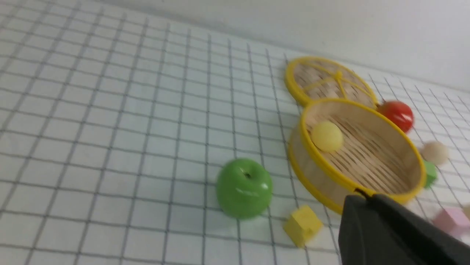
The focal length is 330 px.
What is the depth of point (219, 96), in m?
0.66
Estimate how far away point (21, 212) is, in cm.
39.7
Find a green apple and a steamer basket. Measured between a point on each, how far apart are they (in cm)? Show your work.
Green apple: at (243, 188), depth: about 42.9 cm
Steamer basket: at (376, 165), depth: about 58.9 cm
Difference in the image plane: about 23.8 cm
Depth difference = 58.9 - 42.9 = 16.0 cm
Straight-line distance = sqrt(difference in the image plane^2 + depth difference^2) = sqrt(23.8^2 + 16.0^2) = 28.7 cm
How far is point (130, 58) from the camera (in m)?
0.66
